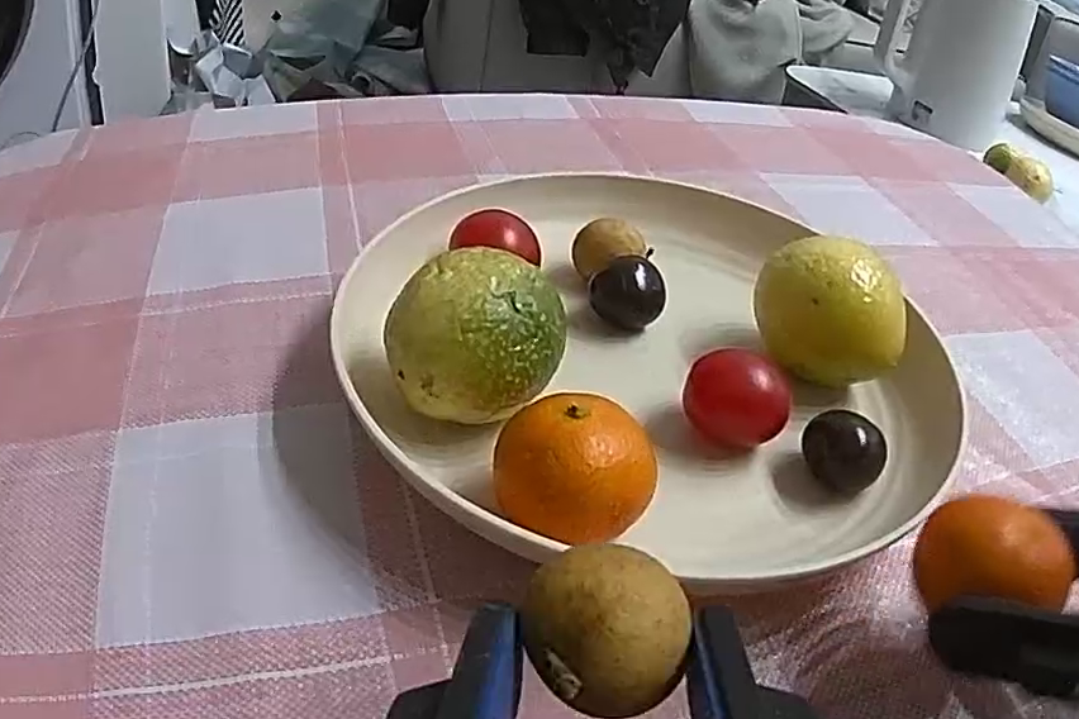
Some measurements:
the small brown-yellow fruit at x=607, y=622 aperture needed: 1 in.
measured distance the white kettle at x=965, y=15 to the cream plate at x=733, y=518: 31 in.
